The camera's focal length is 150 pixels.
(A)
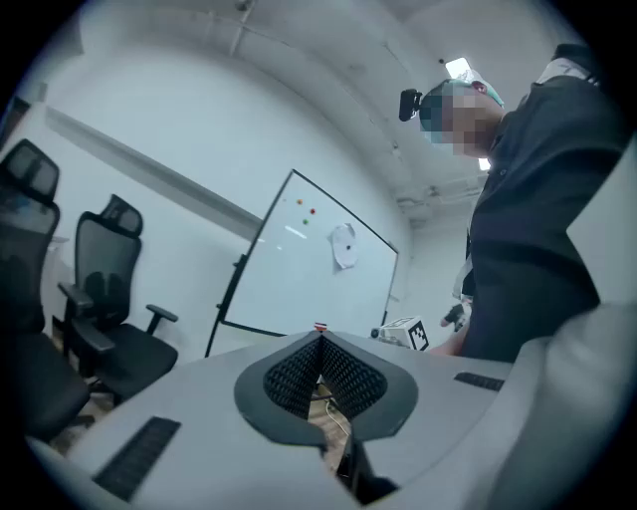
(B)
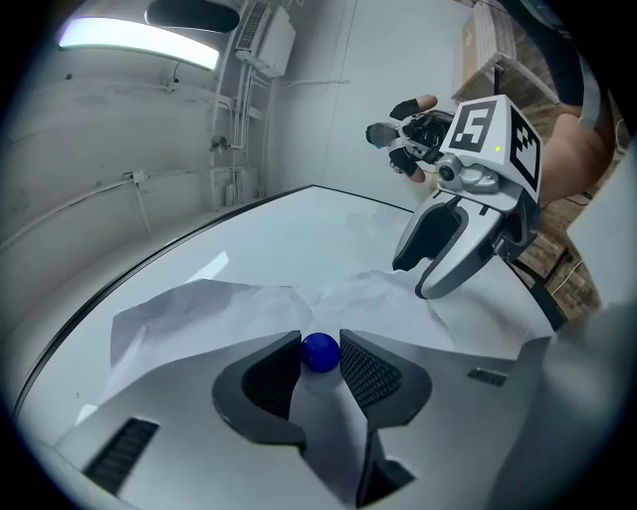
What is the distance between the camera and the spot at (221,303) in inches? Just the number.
4.7
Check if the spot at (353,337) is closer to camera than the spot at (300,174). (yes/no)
yes
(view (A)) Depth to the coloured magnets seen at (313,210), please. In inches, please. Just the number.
35.5
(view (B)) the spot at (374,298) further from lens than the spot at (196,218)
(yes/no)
no
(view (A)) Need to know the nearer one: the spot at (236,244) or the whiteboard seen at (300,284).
whiteboard seen at (300,284)
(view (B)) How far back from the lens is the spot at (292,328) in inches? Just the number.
5.0
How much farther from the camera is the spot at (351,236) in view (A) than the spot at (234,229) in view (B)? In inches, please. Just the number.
33.6
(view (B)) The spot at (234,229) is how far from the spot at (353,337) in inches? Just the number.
9.5
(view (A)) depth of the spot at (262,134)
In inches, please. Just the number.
41.1
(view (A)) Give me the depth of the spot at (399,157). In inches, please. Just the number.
69.1
